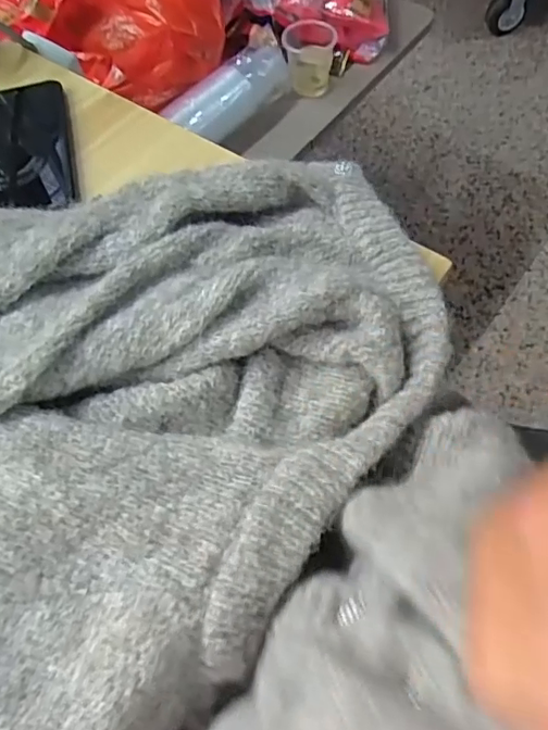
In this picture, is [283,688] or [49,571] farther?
[49,571]

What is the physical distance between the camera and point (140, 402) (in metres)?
0.352

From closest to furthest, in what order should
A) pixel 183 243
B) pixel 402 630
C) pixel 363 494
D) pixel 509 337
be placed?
1. pixel 402 630
2. pixel 363 494
3. pixel 183 243
4. pixel 509 337

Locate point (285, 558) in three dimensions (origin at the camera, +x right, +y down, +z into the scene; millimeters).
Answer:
(6, 92, 303)

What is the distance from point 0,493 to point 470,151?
1.332 m

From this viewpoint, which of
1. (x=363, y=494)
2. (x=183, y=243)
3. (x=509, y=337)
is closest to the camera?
(x=363, y=494)

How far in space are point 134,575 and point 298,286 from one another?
0.576 ft

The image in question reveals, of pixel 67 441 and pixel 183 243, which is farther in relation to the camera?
pixel 183 243

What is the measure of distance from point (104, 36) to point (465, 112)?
104.0cm

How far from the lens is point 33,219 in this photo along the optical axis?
0.394m

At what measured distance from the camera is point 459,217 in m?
1.288

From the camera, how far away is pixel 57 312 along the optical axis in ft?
1.211

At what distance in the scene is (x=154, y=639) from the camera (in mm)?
297

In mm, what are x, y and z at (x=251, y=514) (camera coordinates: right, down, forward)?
(-11, 72, 307)

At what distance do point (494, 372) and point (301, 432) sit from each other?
86.9cm

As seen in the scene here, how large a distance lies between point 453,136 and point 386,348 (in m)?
1.220

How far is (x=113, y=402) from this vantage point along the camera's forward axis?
0.355 metres

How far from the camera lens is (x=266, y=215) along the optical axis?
42.0cm

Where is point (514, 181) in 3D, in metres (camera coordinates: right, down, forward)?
(0.553, -0.420, 1.329)

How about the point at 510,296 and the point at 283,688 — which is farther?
the point at 510,296

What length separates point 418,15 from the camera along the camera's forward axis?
0.799m

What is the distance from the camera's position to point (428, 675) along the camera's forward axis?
0.767ft
